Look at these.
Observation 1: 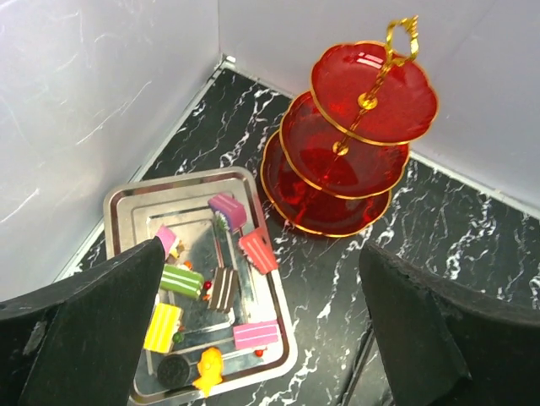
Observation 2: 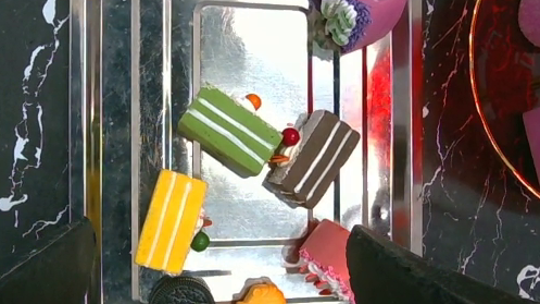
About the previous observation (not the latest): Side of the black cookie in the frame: left.
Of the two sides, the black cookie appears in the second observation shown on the left.
